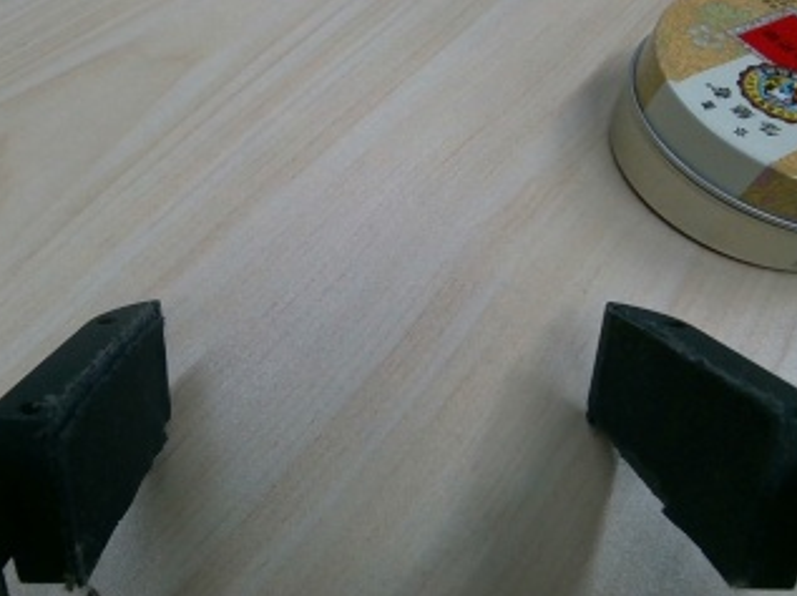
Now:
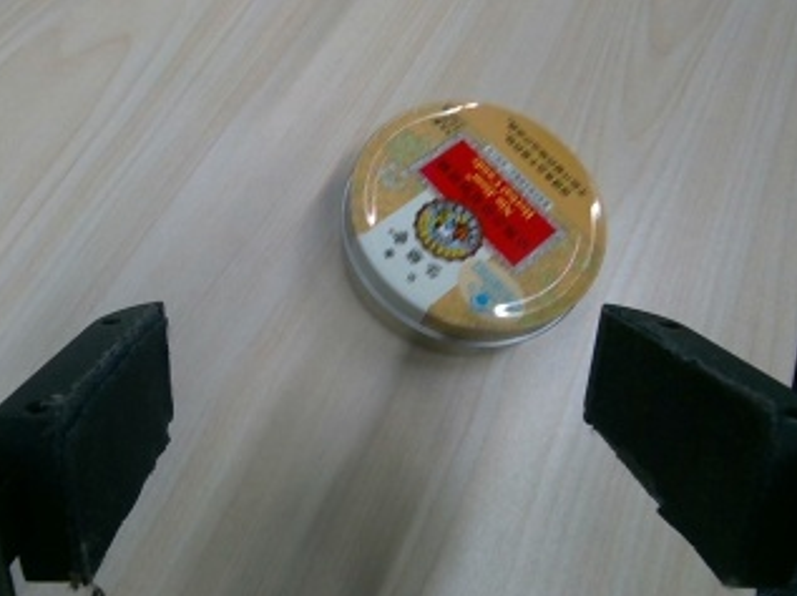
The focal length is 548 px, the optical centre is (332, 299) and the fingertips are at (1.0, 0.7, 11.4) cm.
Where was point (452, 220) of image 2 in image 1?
[789, 85]
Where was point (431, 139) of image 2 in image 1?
[751, 10]
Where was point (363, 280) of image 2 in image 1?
[661, 143]
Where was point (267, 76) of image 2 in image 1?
out of view
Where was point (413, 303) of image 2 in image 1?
[749, 155]
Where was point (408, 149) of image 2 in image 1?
[723, 16]
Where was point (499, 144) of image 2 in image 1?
out of view
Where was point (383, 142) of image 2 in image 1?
[690, 6]
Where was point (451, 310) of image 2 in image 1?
out of view
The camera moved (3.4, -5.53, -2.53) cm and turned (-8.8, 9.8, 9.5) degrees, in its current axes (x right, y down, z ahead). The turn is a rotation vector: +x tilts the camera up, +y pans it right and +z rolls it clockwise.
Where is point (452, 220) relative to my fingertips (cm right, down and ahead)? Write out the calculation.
Same point in image 1: (789, 85)
Lens distortion: small
With the camera's turn undone = (789, 85) rotated by (8.8, -9.8, -9.5) degrees = (633, -52)
Disparity in y = -52 − 220 = -272 px
Pixels from centre = -52 − 299 = -351 px
Depth = (focal length × move down − pixels from centre × move ahead) / disparity = (548 × (-5.53) − (-351) × (-2.53)) / (-272) = (-3030.44 − 888.03) / (-272) = -3918.47 / (-272) = 14.4 cm
Right of the camera = (x − centre x) × depth / focal length = (452 − 332) × 14.4 / 548 = 3.2 cm
Down from the camera = (y − centre y) × depth / focal length = (220 − 299) × 14.4 / 548 = -2.1 cm
Offset = (right, down, depth) − fingertips = (3.2, -2.1, 14.4) − (1.0, 0.7, 11.4) = (2.2, -2.8, 3.0) cm
Between the fingers? no
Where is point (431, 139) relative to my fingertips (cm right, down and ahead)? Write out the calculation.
Same point in image 1: (751, 10)
Lens distortion: small
With the camera's turn undone = (751, 10) rotated by (8.8, -9.8, -9.5) degrees = (595, -130)
Disparity in y = -130 − 139 = -269 px
Pixels from centre = -130 − 299 = -429 px
Depth = (focal length × move down − pixels from centre × move ahead) / disparity = (548 × (-5.53) − (-429) × (-2.53)) / (-269) = (-3030.44 − 1085.37) / (-269) = -4115.81 / (-269) = 15.3 cm
Right of the camera = (x − centre x) × depth / focal length = (431 − 332) × 15.3 / 548 = 2.8 cm
Down from the camera = (y − centre y) × depth / focal length = (139 − 299) × 15.3 / 548 = -4.5 cm
Offset = (right, down, depth) − fingertips = (2.8, -4.5, 15.3) − (1.0, 0.7, 11.4) = (1.8, -5.2, 3.9) cm
Between the fingers? no
